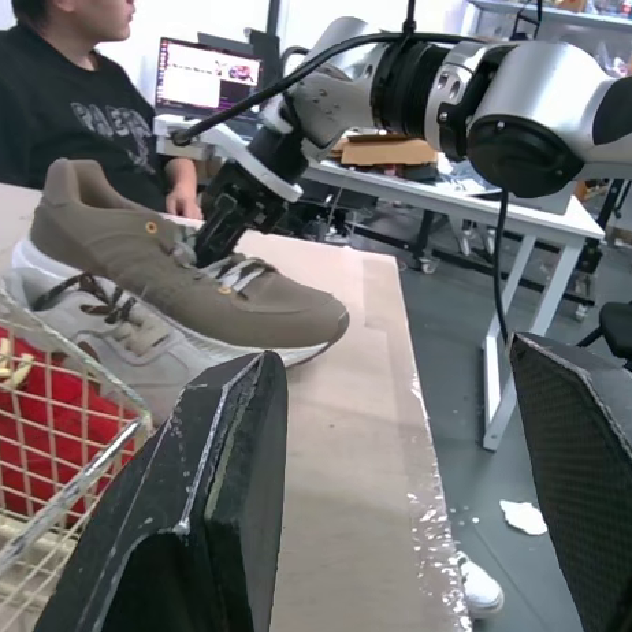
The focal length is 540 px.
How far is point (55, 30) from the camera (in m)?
0.918
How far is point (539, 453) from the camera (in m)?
0.089
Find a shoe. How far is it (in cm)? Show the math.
Pixel: (235, 307)
Endpoints: (37, 206), (330, 345)
Size in pixels = sqrt((330 - 37)^2 + (345 - 206)^2) = 324 px
True size: about 21.3 cm
Depth = focal length * true size / size in pixels = 540 * 21.3 / 324 = 35.5 cm
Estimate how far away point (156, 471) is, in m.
0.062
